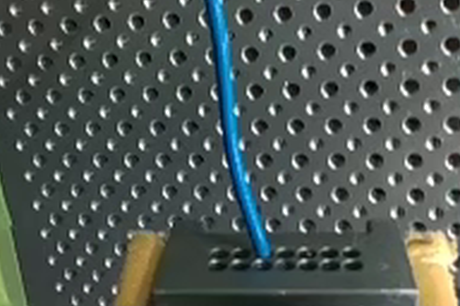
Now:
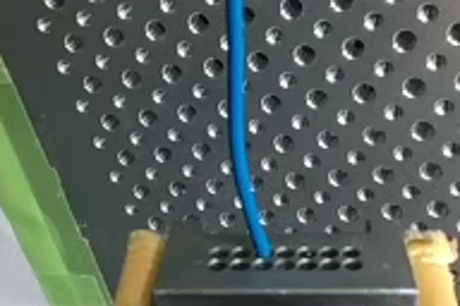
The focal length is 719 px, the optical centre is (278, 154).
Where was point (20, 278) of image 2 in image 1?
out of view
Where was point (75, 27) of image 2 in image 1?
[81, 292]
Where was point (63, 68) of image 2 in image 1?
out of view
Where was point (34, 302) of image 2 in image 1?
out of view
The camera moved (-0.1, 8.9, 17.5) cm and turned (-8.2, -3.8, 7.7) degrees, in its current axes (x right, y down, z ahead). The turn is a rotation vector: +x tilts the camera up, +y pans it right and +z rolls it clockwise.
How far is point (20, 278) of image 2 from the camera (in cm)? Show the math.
Same point in image 1: out of view, so can't triangulate
Estimated depth ≈ 41.8 cm
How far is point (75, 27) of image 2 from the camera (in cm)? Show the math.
Same point in image 1: (81, 292)
Lens distortion: small
Corrected for the turn = (81, 292) rotated by (8.2, 3.8, -7.7) degrees = (147, 207)
Parallax in y = 207 − 27 = 180 px
Pixels from centre = 207 − 154 = 53 px
Depth = (focal length × move down − pixels from centre × move ahead) / parallax = (719 × 8.9 − 53 × 17.5) / 180 = (6399.1 − 927.5) / 180 = 5471.6 / 180 = 30.4 cm
